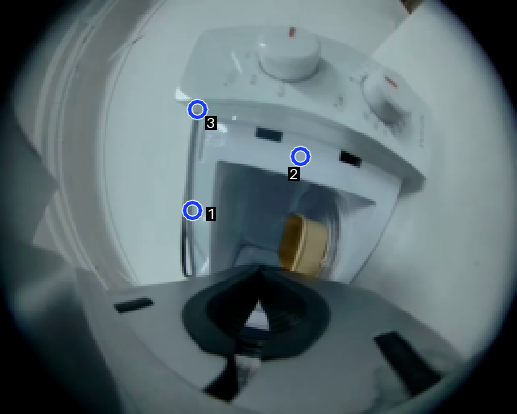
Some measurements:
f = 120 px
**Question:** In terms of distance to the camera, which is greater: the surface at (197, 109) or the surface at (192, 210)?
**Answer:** the surface at (192, 210)

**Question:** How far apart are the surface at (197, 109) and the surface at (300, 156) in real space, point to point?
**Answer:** 11.7 cm

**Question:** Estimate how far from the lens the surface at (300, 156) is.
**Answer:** 11.2 cm

